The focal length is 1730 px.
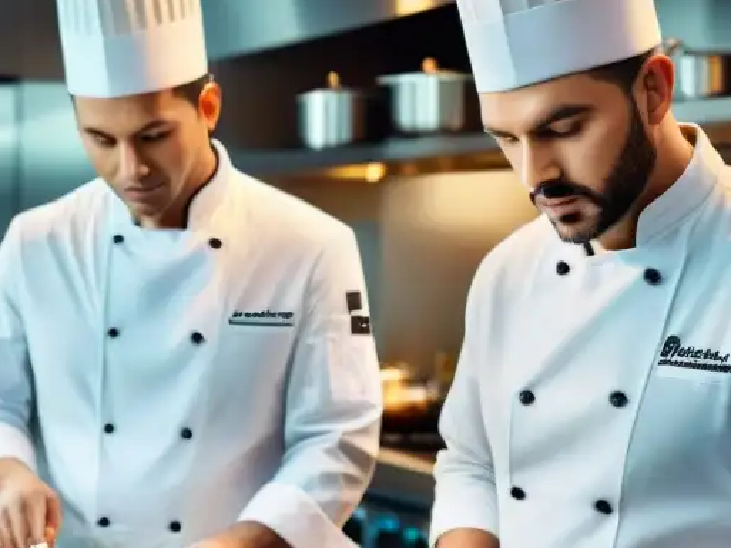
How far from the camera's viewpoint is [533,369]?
2.08m

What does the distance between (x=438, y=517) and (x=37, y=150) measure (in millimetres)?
3387

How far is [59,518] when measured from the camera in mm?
2384

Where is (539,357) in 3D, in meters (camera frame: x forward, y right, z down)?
(2.08, 0.21, 0.10)

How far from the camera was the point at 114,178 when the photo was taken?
2.58 metres

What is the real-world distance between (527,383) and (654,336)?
0.19 meters

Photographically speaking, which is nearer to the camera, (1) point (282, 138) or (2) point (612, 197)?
(2) point (612, 197)

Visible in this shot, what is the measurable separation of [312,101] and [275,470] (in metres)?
1.83

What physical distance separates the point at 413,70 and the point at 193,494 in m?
2.54

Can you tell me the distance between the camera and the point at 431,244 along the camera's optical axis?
15.6 feet

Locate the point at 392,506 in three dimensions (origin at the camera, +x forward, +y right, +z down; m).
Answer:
(4.09, 0.06, 0.55)

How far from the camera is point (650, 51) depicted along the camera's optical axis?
1.95 metres

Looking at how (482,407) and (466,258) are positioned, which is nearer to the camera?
(482,407)

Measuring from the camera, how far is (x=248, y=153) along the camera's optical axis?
16.3ft

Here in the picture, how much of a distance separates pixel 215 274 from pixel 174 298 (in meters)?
0.08

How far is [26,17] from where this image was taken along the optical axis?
5.28 m

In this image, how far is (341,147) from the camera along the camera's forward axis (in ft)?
14.4

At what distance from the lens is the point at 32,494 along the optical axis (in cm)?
240

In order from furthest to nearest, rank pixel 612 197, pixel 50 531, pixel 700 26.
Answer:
pixel 700 26, pixel 50 531, pixel 612 197

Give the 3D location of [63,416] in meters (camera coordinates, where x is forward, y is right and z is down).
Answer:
(2.78, -0.49, 0.23)

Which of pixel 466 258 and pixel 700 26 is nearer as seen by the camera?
pixel 700 26

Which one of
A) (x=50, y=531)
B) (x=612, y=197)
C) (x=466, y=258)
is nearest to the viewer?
(x=612, y=197)

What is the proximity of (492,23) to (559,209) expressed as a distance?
235 mm
